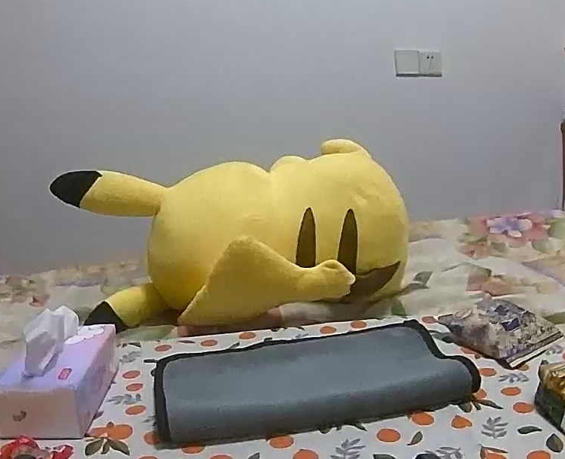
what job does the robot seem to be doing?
probably folding or laying out the grey cloth
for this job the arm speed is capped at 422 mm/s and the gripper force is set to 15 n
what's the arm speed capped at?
the arm speed is capped at 422 mm/s.
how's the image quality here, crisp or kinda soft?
kinda soft and grainy
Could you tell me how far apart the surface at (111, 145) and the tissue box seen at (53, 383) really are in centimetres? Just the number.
142.9
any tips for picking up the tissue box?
grip the sides gently, don't crush it
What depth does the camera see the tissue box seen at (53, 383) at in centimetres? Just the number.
45.2
